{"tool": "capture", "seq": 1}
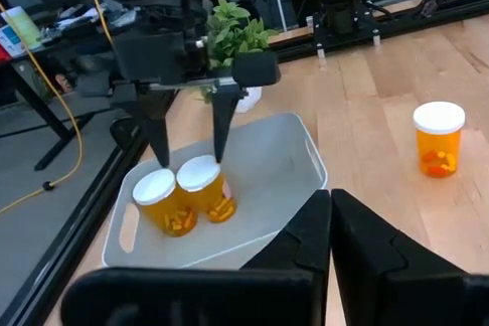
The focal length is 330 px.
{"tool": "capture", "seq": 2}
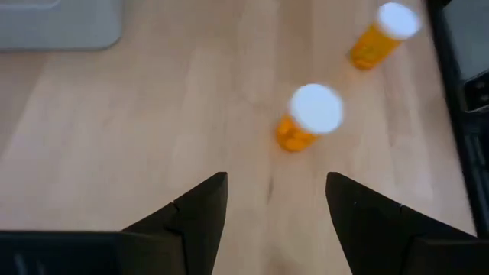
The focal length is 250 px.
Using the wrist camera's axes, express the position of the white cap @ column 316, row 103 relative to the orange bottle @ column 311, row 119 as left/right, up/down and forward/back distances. 0.6 centimeters right, 1.4 centimeters up and 0.7 centimeters forward
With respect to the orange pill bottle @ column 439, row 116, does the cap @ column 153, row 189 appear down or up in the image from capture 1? down
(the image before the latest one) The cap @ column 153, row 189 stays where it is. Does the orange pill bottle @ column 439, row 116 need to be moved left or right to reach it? left
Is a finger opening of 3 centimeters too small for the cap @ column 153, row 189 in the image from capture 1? yes
